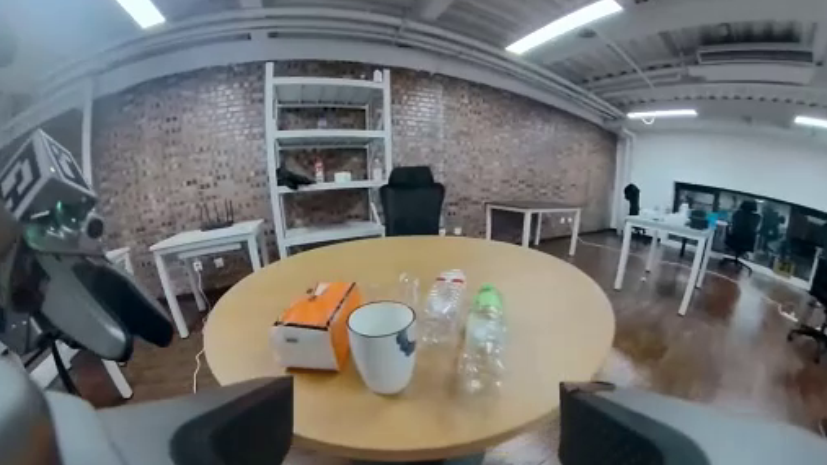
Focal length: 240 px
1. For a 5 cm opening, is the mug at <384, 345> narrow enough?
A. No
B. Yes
A.
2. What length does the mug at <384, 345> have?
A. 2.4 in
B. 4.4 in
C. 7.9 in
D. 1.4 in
B.
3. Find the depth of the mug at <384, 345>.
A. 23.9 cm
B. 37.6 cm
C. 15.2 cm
A.
